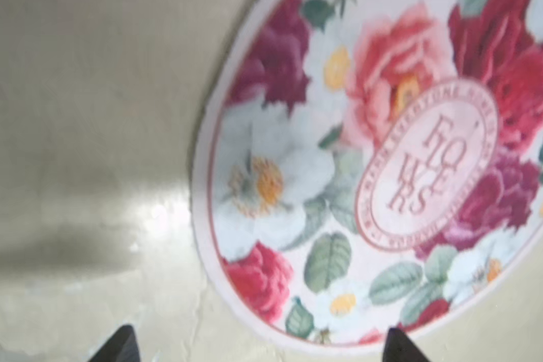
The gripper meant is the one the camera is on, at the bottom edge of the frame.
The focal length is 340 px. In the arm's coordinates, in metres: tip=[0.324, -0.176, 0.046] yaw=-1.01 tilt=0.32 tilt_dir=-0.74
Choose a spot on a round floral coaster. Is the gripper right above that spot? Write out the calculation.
Round floral coaster: pixel (403, 111)
Where the gripper would land: (250, 272)
Offset right in the picture ≈ 0.054 m
Offset up in the picture ≈ 0.052 m
Picture right, in the arm's axes = (cos(yaw), sin(yaw)) = (cos(-1.01), sin(-1.01)) = (0.532, -0.847)
Picture up, in the arm's axes = (-sin(yaw), cos(yaw)) = (0.847, 0.532)
Move = offset right · picture right + offset up · picture up = 0.054 · (0.532, -0.847) + 0.052 · (0.847, 0.532) = (0.073, -0.018) m
New position = tip + move = (0.324, -0.176) + (0.073, -0.018) = (0.397, -0.194) m
Distance to move = √(0.073² + (-0.018)²) = 0.075 m
Lined up (within 0.02 m)? 0.075 ≥ 0.02, so no
